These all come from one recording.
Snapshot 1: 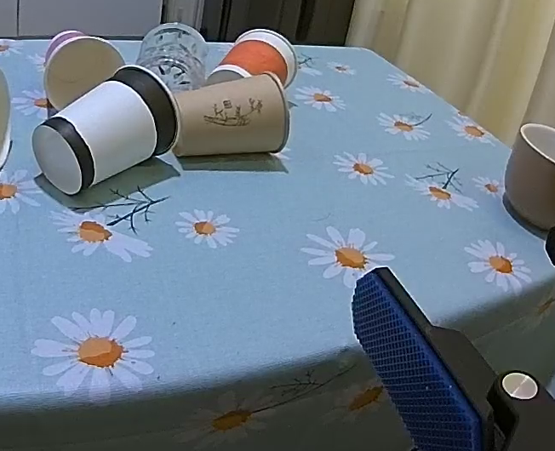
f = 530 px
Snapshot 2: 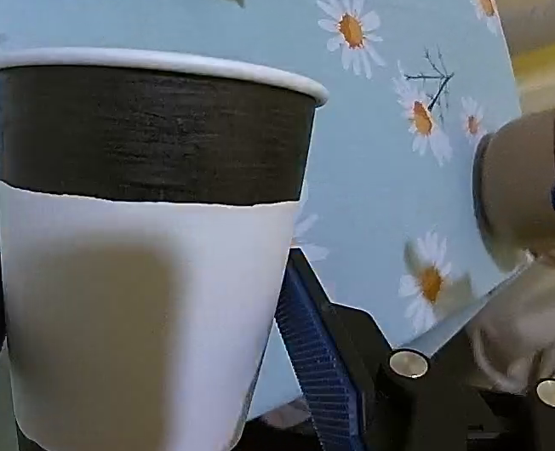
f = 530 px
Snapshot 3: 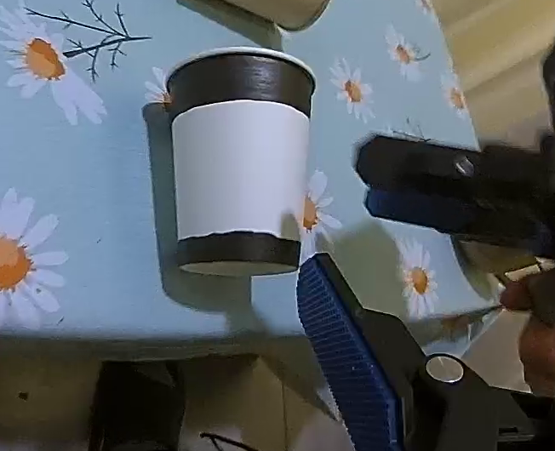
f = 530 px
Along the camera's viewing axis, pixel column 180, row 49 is 11.2 inches out.
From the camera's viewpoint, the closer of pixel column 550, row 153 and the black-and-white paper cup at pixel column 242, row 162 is pixel column 550, row 153.
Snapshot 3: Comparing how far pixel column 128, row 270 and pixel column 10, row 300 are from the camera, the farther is pixel column 128, row 270.
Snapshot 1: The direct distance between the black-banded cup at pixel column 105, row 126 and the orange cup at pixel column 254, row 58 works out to 8.1 inches.
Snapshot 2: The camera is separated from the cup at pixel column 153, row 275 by 3.4 inches.
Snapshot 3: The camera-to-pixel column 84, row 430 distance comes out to 23.5 inches.
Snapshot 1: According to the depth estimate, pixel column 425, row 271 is 14.8 inches from the camera.
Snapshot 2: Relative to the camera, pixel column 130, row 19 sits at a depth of 7.3 inches.
